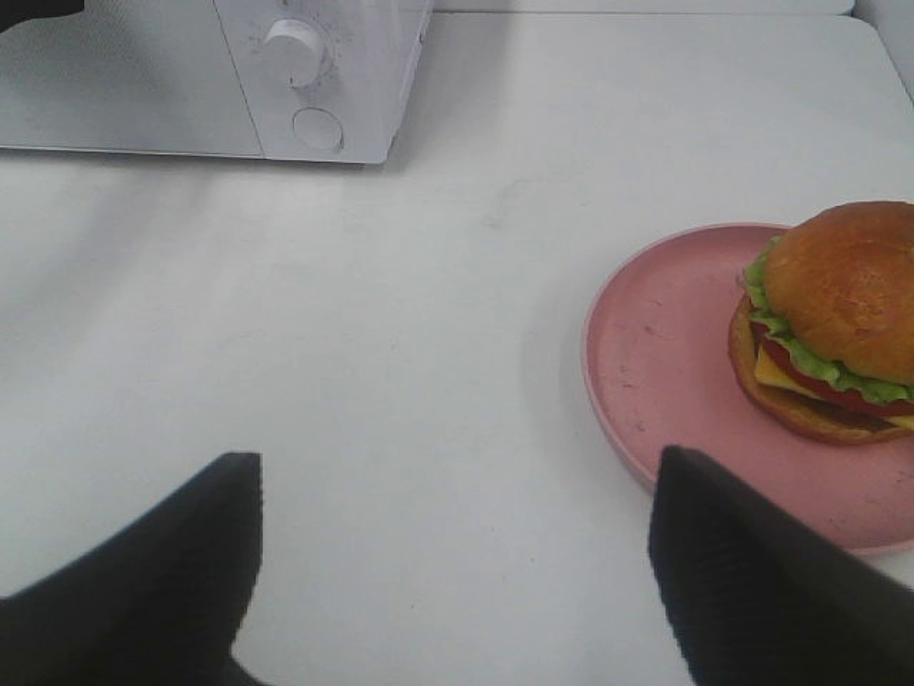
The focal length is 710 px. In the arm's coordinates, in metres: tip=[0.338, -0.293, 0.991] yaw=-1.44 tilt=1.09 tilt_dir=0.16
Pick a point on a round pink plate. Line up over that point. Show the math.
Round pink plate: at (670, 356)
Where the gripper would land: below the picture
Gap right in the picture ≈ 0.117 m
Gap up in the picture ≈ 0.199 m
Picture right, in the arm's axes = (cos(yaw), sin(yaw)) = (cos(-1.44), sin(-1.44)) = (0.130, -0.991)
Picture up, in the arm's axes = (-sin(yaw), cos(yaw)) = (0.991, 0.130)
Move = gap right · picture right + gap up · picture up = 0.117 · (0.130, -0.991) + 0.199 · (0.991, 0.130) = (0.212, -0.090) m
Target = tip + move = (0.338, -0.293) + (0.212, -0.090) = (0.550, -0.383) m
Length of the move = √(0.212² + (-0.090)²) = 0.230 m
Already lined up (within 0.02 m)? 0.230 ≥ 0.02, so no
